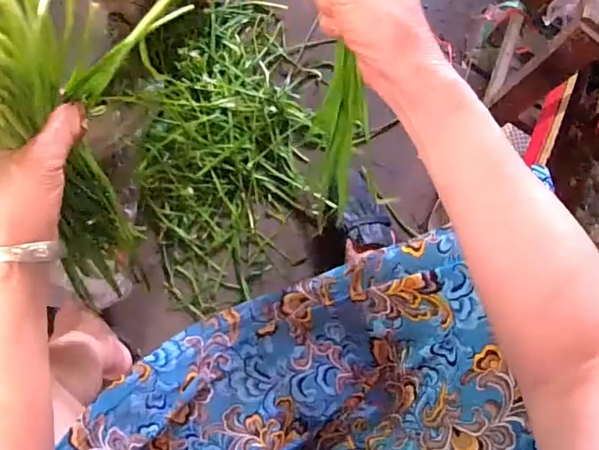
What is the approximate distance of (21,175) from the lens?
26.4cm

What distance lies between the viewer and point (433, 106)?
284 millimetres

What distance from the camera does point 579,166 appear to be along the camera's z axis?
23.57 inches

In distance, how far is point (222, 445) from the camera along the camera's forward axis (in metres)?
0.456

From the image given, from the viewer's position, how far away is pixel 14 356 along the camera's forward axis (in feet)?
0.868

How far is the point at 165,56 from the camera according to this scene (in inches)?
29.52

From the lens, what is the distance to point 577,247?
0.270 meters

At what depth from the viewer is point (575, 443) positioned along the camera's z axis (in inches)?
9.52
